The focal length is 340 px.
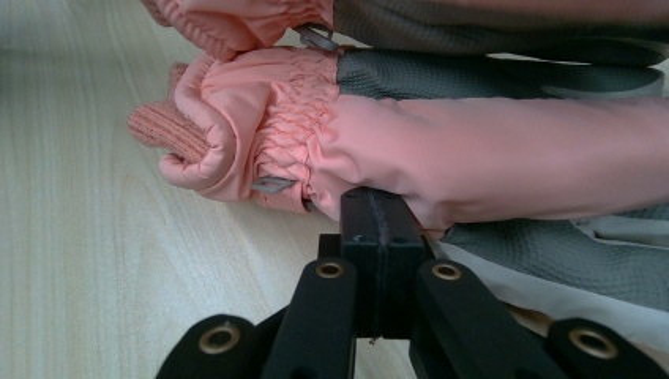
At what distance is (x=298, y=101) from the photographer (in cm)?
10.0

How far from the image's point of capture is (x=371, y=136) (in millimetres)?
89

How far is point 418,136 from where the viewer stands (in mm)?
87

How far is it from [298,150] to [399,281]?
0.045 meters

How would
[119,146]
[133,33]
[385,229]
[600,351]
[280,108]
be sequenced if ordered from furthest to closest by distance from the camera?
[133,33], [119,146], [280,108], [385,229], [600,351]

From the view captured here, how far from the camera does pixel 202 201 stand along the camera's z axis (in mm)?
154

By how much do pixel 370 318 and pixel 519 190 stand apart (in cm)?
4.7

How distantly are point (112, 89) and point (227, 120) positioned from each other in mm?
156

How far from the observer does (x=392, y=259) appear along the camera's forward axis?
0.231 feet

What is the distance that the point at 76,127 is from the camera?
19.4 centimetres

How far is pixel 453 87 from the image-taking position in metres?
0.106

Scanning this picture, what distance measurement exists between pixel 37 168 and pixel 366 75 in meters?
0.185

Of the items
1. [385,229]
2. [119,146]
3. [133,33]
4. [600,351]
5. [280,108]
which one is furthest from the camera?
[133,33]

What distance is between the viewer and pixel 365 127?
9.0cm

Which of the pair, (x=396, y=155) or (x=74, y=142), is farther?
(x=74, y=142)

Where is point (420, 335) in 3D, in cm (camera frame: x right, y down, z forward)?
(1.8, 3.0, 6.9)

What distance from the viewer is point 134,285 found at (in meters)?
0.137

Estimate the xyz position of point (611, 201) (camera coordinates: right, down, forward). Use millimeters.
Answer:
(70, 3, 85)

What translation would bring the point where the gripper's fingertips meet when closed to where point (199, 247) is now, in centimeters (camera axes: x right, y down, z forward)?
(-6.5, 1.7, 3.0)

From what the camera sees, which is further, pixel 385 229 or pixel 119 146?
pixel 119 146

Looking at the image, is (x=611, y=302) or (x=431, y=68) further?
(x=431, y=68)

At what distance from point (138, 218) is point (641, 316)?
0.588ft

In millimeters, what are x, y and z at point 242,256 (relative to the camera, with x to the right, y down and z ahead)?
(-37, 27, 137)

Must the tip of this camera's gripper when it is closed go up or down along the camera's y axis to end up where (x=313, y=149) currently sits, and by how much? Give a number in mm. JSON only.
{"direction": "up", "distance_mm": 17}

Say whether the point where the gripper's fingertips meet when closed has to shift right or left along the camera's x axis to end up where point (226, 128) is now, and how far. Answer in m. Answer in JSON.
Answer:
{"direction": "left", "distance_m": 0.039}

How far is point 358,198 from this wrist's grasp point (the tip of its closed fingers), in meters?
0.025

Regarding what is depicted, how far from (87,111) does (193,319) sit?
151 mm
